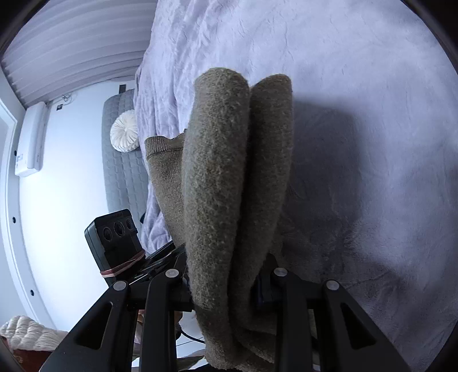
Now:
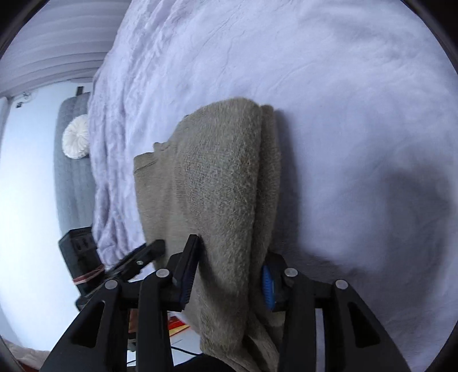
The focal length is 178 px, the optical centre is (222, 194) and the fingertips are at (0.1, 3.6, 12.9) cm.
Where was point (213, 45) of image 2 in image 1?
[267, 30]
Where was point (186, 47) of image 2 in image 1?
[237, 34]
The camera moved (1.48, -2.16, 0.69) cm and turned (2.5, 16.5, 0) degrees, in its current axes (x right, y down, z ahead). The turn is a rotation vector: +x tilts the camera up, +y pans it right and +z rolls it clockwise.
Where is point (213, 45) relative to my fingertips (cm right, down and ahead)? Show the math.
Same point in image 1: (267, 30)
Lens distortion: too large to triangulate
Depth: about 14.9 cm
Right of the camera: about -1.0 cm
Down from the camera: about -17.1 cm
From the fingertips = (right, down, depth) - fingertips = (-1.0, -17.1, 14.9) - (0.1, 3.6, 12.9) = (-1.1, -20.7, 2.0) cm
Between the fingers? no
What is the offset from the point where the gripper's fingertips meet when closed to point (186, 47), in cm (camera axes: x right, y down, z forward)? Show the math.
Same point in image 1: (237, 34)
Lens distortion: too large to triangulate
Depth: about 18.5 cm
Right of the camera: about -5.2 cm
Down from the camera: about -21.1 cm
From the fingertips = (right, down, depth) - fingertips = (-5.2, -21.1, 18.5) - (0.1, 3.6, 12.9) = (-5.3, -24.7, 5.6) cm
Between the fingers? no
